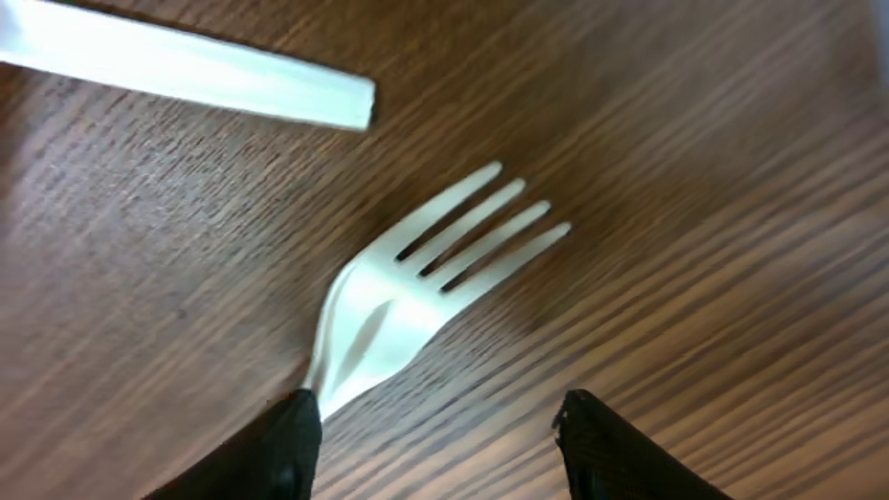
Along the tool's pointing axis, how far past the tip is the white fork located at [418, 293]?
1.5 cm
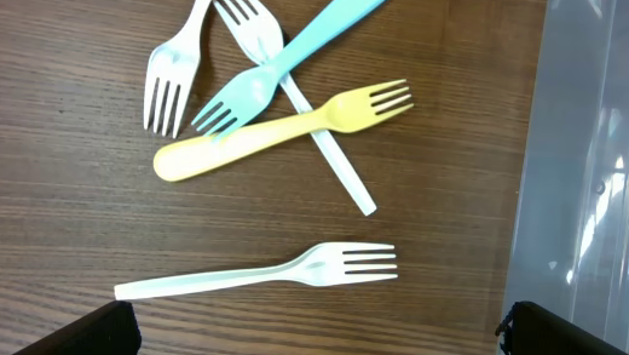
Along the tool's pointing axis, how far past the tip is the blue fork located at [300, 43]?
17.7 cm
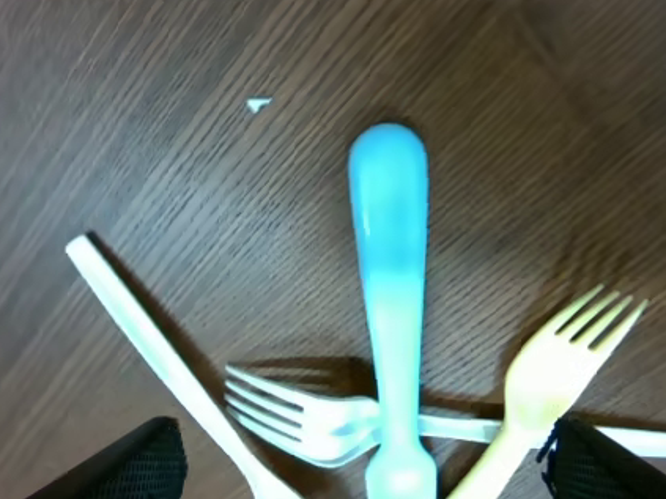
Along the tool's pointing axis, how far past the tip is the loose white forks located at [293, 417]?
5.7 cm
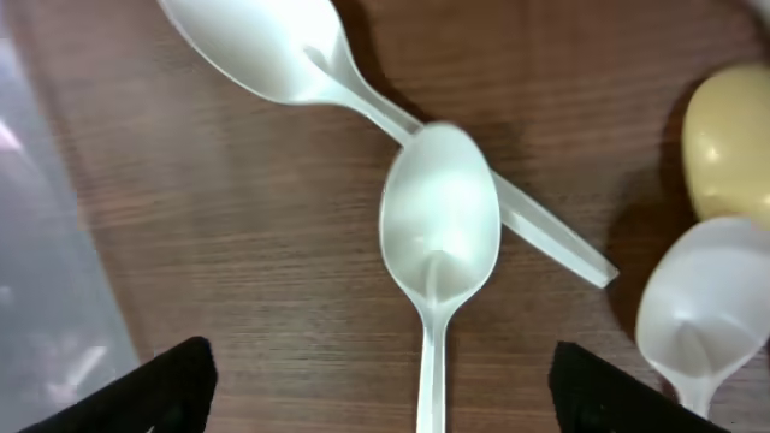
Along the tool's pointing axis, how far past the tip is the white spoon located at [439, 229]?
3.4 cm
